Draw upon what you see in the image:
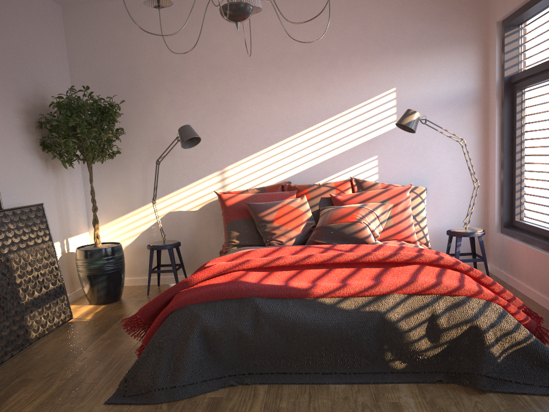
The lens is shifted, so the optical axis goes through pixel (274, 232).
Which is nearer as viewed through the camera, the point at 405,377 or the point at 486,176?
the point at 405,377

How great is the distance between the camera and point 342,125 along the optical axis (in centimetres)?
473

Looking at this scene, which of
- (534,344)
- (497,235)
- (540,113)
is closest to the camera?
(534,344)

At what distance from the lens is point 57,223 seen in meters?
4.50

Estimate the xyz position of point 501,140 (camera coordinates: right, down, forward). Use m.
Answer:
(2.13, -0.85, 4.44)

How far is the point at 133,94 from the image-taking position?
4.85m

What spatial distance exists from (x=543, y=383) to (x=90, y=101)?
4.62 meters

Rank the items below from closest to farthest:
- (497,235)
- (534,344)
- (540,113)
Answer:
(534,344) < (540,113) < (497,235)

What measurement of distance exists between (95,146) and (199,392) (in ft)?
8.38

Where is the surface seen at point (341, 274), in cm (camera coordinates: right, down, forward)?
(41, 26, 290)

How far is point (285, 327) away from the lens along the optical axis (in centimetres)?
264

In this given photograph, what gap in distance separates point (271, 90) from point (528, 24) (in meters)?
2.33

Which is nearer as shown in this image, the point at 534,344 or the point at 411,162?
the point at 534,344

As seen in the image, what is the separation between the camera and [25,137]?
4.07 meters

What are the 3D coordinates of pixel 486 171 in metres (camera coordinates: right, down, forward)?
(2.09, -0.60, 4.69)

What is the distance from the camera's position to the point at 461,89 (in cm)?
459

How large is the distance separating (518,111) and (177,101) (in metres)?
3.24

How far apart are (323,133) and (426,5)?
4.99ft

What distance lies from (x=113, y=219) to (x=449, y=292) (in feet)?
12.0

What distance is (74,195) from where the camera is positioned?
15.9 feet

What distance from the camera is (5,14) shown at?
12.7 feet

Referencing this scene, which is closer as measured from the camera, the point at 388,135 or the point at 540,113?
the point at 540,113

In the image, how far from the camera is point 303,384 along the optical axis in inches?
104
